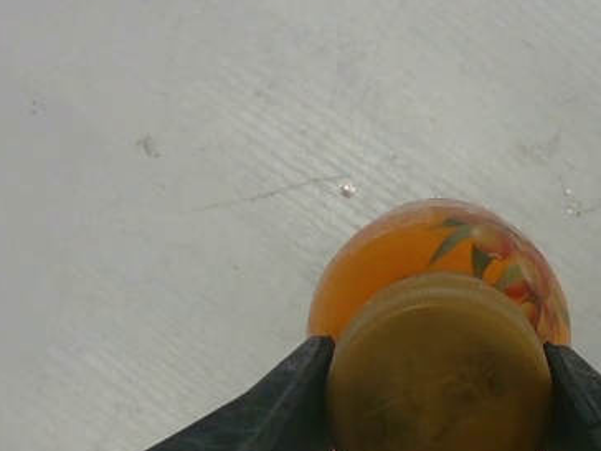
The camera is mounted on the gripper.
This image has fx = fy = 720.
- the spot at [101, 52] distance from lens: 0.275 m
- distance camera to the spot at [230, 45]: 0.269 m
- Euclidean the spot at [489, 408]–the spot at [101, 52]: 0.208 m
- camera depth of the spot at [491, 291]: 0.125 m
